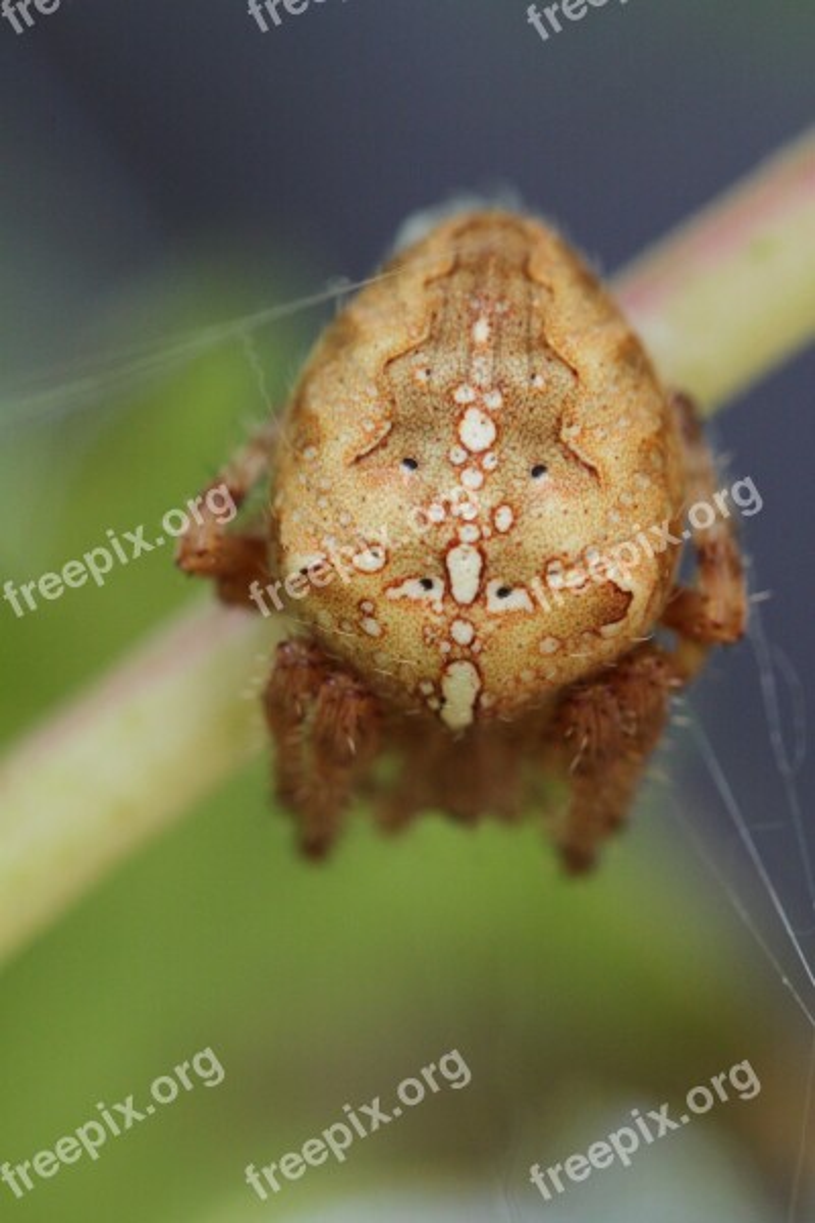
| range to the spider at 477,547 (inches) | 2 |
| the spot at pixel 567,1036 distance to camera (inches) | 3 |
| the spot at pixel 455,484 vs the spot at pixel 699,1003 nearer camera | spot at pixel 455,484 |
| distance between the spider at 477,547 and the spot at pixel 699,1003 (inches) | 1 |
| the spot at pixel 567,1036 / the spot at pixel 752,339 distance (inches) | 1 |
